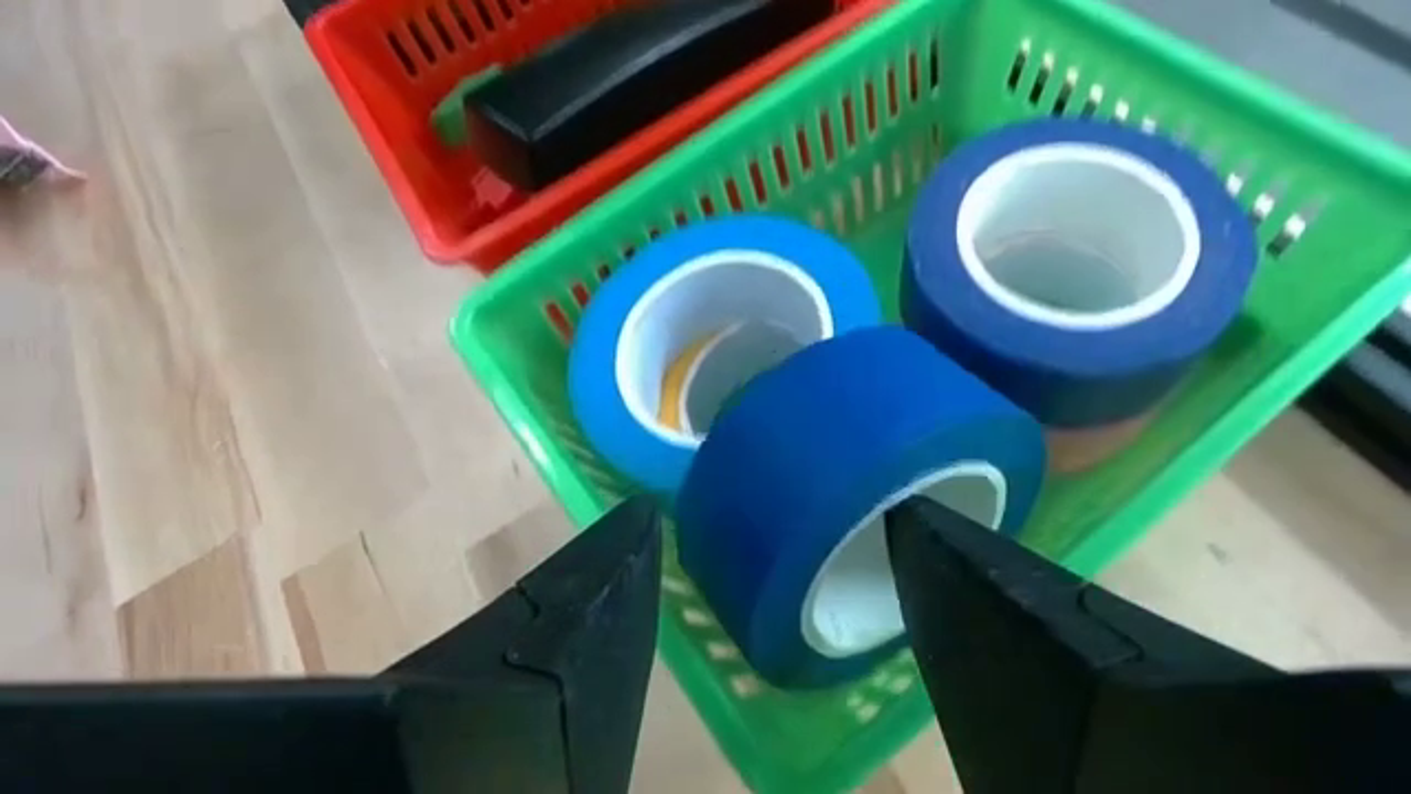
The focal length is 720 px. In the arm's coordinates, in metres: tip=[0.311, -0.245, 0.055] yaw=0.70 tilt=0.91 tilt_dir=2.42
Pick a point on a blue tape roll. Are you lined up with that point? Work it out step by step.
Blue tape roll: at (746, 267)
Where the gripper would land if it went straight down: (787, 519)
Offset right in the picture ≈ -0.006 m
Offset up in the picture ≈ 0.056 m
Picture right, in the arm's axes = (cos(yaw), sin(yaw)) = (cos(0.70), sin(0.70)) = (0.765, 0.644)
Picture up, in the arm's axes = (-sin(yaw), cos(yaw)) = (-0.644, 0.765)
Move = offset right * picture right + offset up * picture up = -0.006 * (0.765, 0.644) + 0.056 * (-0.644, 0.765) = (-0.041, 0.039) m
New position = tip + move = (0.311, -0.245) + (-0.041, 0.039) = (0.270, -0.206) m
Length of the move = sqrt((-0.041)^2 + 0.039^2) = 0.057 m
Lined up (within 0.02 m)? 0.057 >= 0.02, so no
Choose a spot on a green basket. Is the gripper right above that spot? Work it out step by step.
Green basket: at (825, 151)
Where the gripper would land if it went straight down: (787, 519)
Offset right in the picture ≈ 0.012 m
Offset up in the picture ≈ 0.104 m
Picture right, in the arm's axes = (cos(yaw), sin(yaw)) = (cos(0.70), sin(0.70)) = (0.765, 0.644)
Picture up, in the arm's axes = (-sin(yaw), cos(yaw)) = (-0.644, 0.765)
Move = offset right * picture right + offset up * picture up = 0.012 * (0.765, 0.644) + 0.104 * (-0.644, 0.765) = (-0.058, 0.087) m
New position = tip + move = (0.311, -0.245) + (-0.058, 0.087) = (0.253, -0.158) m
Length of the move = sqrt((-0.058)^2 + 0.087^2) = 0.105 m
Lined up (within 0.02 m)? 0.105 >= 0.02, so no
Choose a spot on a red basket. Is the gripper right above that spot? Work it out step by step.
Red basket: at (400, 47)
Where the gripper would land if it went straight down: (787, 519)
Offset right in the picture ≈ -0.110 m
Offset up in the picture ≈ 0.159 m
Picture right, in the arm's axes = (cos(yaw), sin(yaw)) = (cos(0.70), sin(0.70)) = (0.765, 0.644)
Picture up, in the arm's axes = (-sin(yaw), cos(yaw)) = (-0.644, 0.765)
Move = offset right * picture right + offset up * picture up = -0.110 * (0.765, 0.644) + 0.159 * (-0.644, 0.765) = (-0.187, 0.051) m
New position = tip + move = (0.311, -0.245) + (-0.187, 0.051) = (0.124, -0.194) m
Length of the move = sqrt((-0.187)^2 + 0.051^2) = 0.194 m
Lined up (within 0.02 m)? 0.194 >= 0.02, so no
